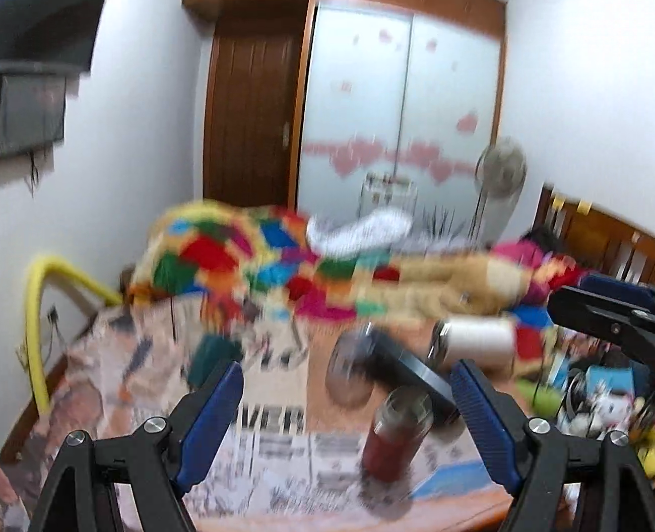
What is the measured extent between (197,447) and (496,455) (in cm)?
8.2

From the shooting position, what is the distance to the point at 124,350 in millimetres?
579

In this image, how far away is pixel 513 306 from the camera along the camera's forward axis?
0.811m

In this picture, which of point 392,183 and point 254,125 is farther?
point 254,125

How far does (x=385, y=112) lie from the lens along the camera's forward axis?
2.052m

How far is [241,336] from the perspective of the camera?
2.034 ft

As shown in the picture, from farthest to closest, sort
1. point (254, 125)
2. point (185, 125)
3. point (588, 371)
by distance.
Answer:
point (254, 125)
point (185, 125)
point (588, 371)

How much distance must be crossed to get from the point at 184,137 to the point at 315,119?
1.226m

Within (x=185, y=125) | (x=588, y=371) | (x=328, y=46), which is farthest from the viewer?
(x=185, y=125)

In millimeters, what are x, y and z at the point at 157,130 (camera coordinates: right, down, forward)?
(-1250, -996, 1861)

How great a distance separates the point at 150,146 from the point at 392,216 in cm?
174.1

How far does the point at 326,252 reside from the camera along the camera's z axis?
1110mm

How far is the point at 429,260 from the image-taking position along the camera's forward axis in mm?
931

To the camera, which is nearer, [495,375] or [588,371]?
[495,375]

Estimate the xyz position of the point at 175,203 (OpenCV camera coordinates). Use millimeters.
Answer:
(-1306, -543, 2389)

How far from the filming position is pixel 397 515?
263 mm

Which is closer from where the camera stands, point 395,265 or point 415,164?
point 395,265

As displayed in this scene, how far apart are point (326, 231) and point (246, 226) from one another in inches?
12.42

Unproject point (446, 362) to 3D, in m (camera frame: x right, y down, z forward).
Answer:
(0.191, 0.157, 0.459)

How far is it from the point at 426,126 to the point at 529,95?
83.9 cm

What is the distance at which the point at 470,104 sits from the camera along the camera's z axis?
1.997m

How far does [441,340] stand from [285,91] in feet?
8.848

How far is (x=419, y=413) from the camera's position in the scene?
270mm
